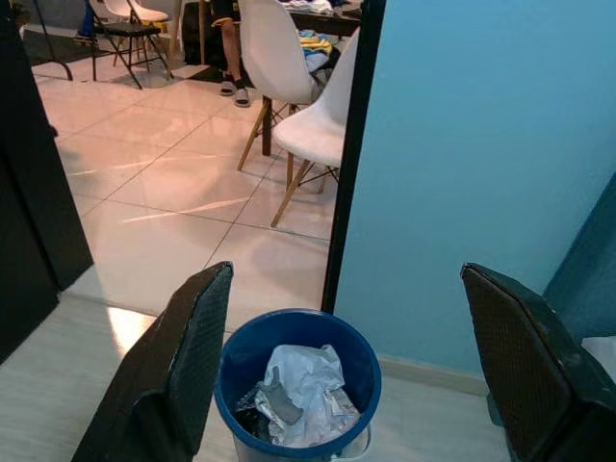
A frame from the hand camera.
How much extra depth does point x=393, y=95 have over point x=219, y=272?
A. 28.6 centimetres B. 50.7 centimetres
B

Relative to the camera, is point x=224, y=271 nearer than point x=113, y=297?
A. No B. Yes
B

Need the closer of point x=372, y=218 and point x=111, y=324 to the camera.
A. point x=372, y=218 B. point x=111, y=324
A

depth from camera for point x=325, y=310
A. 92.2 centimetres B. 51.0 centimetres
A

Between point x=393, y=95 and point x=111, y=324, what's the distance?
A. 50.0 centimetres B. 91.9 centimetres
B

